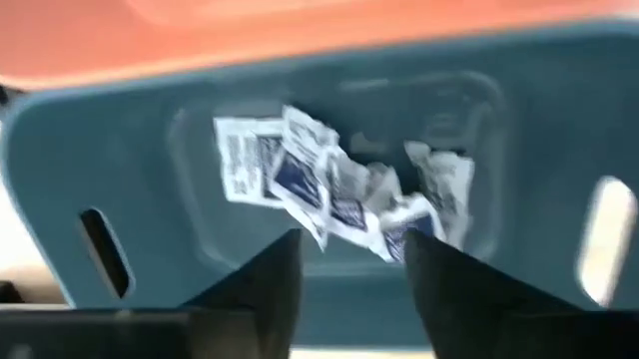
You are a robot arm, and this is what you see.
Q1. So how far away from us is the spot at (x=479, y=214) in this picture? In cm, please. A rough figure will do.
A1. 17 cm

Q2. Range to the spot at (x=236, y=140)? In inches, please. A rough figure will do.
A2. 7 in

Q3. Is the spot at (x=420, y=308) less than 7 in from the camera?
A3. yes

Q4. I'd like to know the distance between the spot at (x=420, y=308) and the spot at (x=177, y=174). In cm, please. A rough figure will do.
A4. 15 cm

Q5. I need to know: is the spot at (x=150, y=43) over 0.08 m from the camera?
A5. yes

